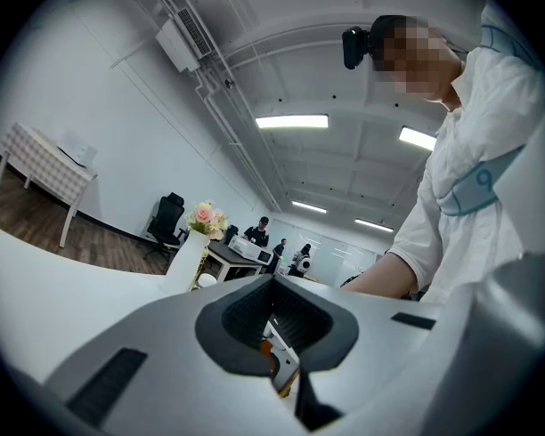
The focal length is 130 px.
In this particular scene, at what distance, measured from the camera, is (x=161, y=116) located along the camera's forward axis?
5.059 feet

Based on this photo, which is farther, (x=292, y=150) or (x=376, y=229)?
(x=376, y=229)

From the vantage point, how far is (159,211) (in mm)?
1972

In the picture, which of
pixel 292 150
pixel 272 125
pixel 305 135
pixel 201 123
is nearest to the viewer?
pixel 272 125

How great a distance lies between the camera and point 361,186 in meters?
3.661

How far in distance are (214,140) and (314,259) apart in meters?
4.925

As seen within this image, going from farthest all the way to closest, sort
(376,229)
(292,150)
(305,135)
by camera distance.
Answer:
(376,229) → (292,150) → (305,135)

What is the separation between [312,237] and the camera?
5128 mm

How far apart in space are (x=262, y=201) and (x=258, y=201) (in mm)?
247

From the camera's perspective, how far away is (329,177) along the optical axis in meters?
4.041

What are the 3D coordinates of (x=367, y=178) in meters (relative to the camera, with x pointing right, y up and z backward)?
(2.704, 1.105, -3.261)

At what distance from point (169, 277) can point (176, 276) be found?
27 mm

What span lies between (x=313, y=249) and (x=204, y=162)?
453.3 centimetres

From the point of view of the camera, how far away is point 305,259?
3.112m

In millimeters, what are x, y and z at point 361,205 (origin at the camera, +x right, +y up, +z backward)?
(3077, 393, -4158)

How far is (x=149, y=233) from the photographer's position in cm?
200.4

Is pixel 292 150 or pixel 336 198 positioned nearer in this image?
pixel 292 150

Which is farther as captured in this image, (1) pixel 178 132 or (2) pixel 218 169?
(2) pixel 218 169

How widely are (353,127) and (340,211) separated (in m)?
3.559

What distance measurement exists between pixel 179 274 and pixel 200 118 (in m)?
3.140

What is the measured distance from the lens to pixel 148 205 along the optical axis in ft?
6.329

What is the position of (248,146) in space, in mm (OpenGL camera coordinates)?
(-685, 1994, -3413)

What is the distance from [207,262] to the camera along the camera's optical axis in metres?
3.133
